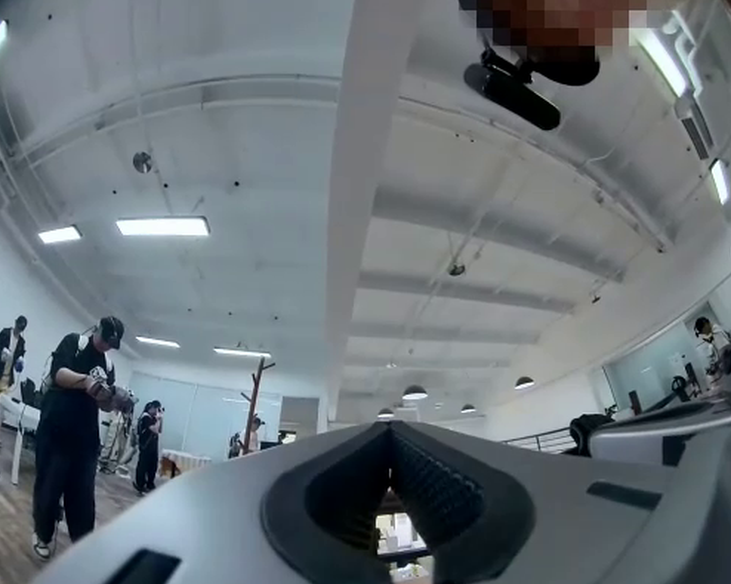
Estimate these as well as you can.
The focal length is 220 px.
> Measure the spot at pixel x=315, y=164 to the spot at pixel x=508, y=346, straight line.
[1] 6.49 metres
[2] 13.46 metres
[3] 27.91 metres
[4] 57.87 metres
1
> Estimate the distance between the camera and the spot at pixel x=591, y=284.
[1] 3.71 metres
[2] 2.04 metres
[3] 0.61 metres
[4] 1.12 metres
1
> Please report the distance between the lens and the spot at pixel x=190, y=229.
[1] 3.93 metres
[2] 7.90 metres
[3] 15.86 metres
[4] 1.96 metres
4
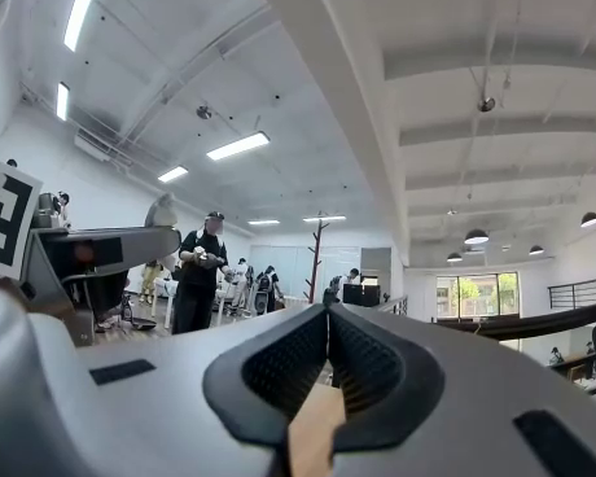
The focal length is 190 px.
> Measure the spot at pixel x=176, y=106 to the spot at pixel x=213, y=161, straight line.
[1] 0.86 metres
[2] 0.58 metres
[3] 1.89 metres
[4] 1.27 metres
3
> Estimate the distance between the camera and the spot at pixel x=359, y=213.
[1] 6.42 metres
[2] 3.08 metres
1
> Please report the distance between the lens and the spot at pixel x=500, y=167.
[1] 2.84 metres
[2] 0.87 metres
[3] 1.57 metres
1
